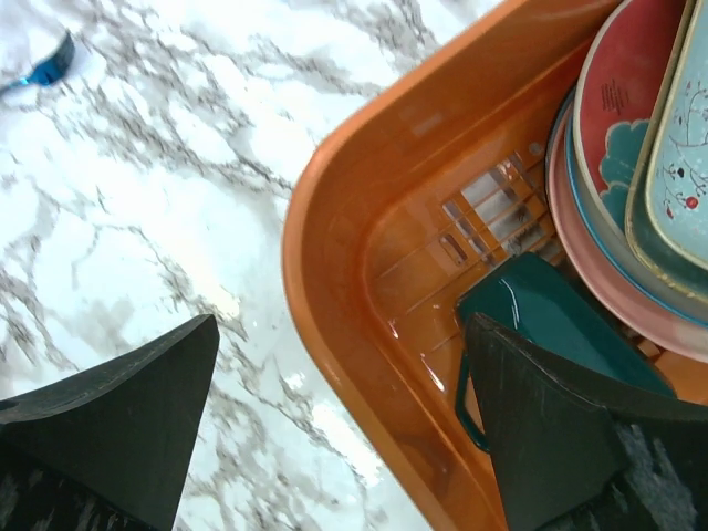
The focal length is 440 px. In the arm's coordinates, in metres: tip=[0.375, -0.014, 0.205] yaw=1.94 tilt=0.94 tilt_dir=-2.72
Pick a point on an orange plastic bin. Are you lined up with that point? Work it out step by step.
Orange plastic bin: at (387, 242)
Going straight down, the gripper lands at: (365, 311)
Error right in the picture ≈ 0.016 m
Error up in the picture ≈ 0.050 m
Picture right, in the arm's axes = (cos(yaw), sin(yaw)) = (cos(1.94), sin(1.94)) = (-0.361, 0.933)
Picture up, in the arm's axes = (-sin(yaw), cos(yaw)) = (-0.933, -0.361)
Move = error right · picture right + error up · picture up = 0.016 · (-0.361, 0.933) + 0.050 · (-0.933, -0.361) = (-0.052, -0.003) m
Target = tip + move = (0.375, -0.014) + (-0.052, -0.003) = (0.323, -0.017) m
Length of the move = √((-0.052)² + (-0.003)²) = 0.052 m
Lined up (within 0.02 m)? 0.052 ≥ 0.02, so no
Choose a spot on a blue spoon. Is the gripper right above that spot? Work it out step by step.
Blue spoon: at (50, 71)
Going straight down, the gripper lands at: (365, 311)
Error right in the picture ≈ -0.271 m
Error up in the picture ≈ 0.208 m
Picture right, in the arm's axes = (cos(yaw), sin(yaw)) = (cos(1.94), sin(1.94)) = (-0.361, 0.933)
Picture up, in the arm's axes = (-sin(yaw), cos(yaw)) = (-0.933, -0.361)
Move = error right · picture right + error up · picture up = -0.271 · (-0.361, 0.933) + 0.208 · (-0.933, -0.361) = (-0.096, -0.328) m
Target = tip + move = (0.375, -0.014) + (-0.096, -0.328) = (0.279, -0.342) m
Length of the move = √((-0.096)² + (-0.328)²) = 0.342 m
Lined up (within 0.02 m)? 0.342 ≥ 0.02, so no
